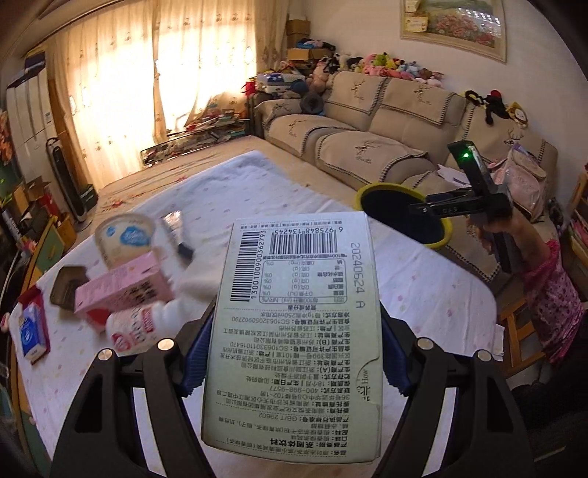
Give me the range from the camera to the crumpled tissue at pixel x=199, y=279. 258mm
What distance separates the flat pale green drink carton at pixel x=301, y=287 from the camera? 99mm
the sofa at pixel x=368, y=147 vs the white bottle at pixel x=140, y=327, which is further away The sofa
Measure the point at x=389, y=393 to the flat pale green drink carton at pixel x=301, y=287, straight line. 160mm
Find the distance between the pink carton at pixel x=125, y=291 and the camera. 190mm
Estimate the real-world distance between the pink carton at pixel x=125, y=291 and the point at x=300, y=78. 2579mm
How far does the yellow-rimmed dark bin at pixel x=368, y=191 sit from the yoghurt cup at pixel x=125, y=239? 495mm
